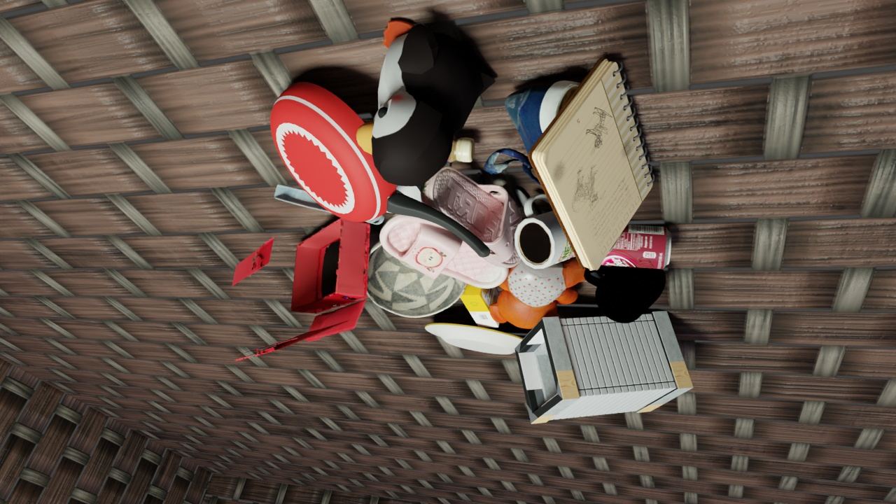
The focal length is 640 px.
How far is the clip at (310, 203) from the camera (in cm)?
98.5
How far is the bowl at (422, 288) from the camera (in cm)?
110.9
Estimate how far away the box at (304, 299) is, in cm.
107.3
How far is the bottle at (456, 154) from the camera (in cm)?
88.1
